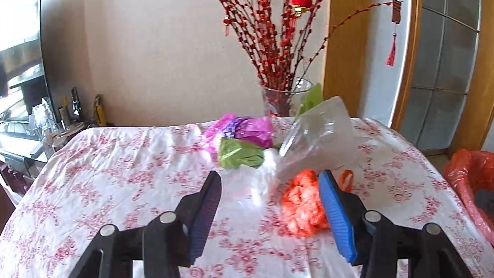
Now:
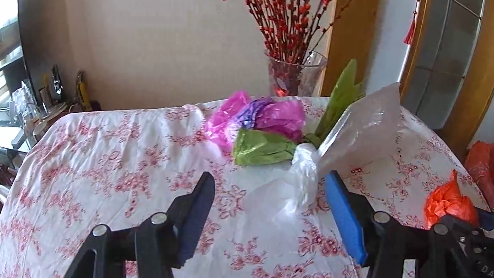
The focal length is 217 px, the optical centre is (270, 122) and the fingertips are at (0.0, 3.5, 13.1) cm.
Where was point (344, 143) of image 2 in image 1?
[302, 148]
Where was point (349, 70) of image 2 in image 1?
[316, 91]
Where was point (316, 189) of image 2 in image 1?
[275, 183]
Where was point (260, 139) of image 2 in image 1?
[236, 145]
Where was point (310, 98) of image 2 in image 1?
[290, 118]
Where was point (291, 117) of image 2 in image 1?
[262, 129]
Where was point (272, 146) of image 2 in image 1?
[245, 151]
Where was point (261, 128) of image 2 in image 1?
[239, 138]
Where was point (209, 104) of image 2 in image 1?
[207, 124]
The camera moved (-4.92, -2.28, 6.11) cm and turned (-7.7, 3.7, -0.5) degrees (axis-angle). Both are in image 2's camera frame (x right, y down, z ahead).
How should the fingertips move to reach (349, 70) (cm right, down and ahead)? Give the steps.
Match in image 1: (316, 91)
Lens distortion: too large to triangulate
Estimated depth ≈ 24.8 cm
Right of the camera ≈ 9.7 cm
Down from the camera ≈ -6.4 cm
Offset = (right, down, depth) − fingertips = (9.7, -6.4, 24.8) − (0.0, 3.5, 13.1) = (9.7, -9.9, 11.7) cm
Would the fingertips close on that exact spot? no
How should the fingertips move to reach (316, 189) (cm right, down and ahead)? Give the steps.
Match in image 1: (275, 183)
Lens distortion: small
Without the rotation = (275, 183) rotated by (7.7, -3.7, 0.5) degrees = (261, 153)
Parallax in x = 261 − 316 = -55 px
Pixels from centre = 261 − 270 = -9 px
Depth = (focal length × move right − pixels from centre × move ahead) ÷ parallax = (217 × (-4.92) − (-9) × 6.11) ÷ (-55) = (-1067.64 − (-54.99)) ÷ (-55) = -1012.65 ÷ (-55) = 18.4 cm
Right of the camera ≈ 4.1 cm
Down from the camera ≈ 6.0 cm
Offset = (right, down, depth) − fingertips = (4.1, 6.0, 18.4) − (0.0, 3.5, 13.1) = (4.1, 2.5, 5.3) cm
Would the fingertips close on that exact spot? no
